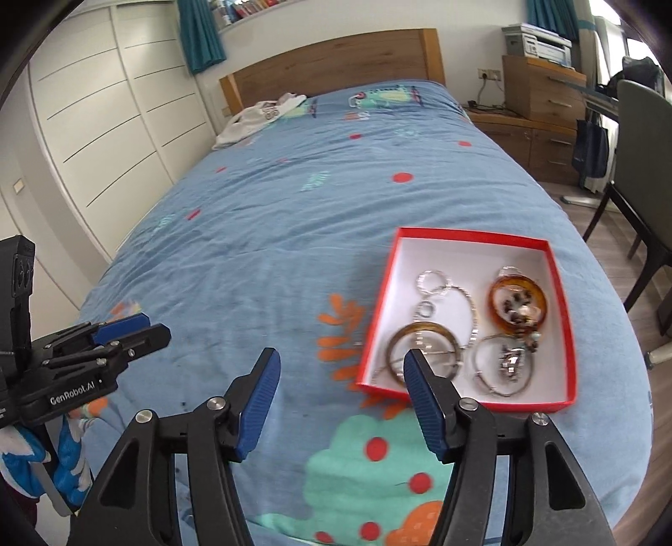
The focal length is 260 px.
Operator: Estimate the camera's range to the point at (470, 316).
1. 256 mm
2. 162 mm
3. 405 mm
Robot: 1
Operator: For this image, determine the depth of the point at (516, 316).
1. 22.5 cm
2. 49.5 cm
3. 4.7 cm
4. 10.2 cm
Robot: 1
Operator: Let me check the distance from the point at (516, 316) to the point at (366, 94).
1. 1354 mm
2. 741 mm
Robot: 1
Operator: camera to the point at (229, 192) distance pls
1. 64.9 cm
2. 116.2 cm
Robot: 1
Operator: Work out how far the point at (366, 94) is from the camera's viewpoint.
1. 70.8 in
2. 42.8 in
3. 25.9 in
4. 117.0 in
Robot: 2
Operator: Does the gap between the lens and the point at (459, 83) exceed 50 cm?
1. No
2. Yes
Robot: 2
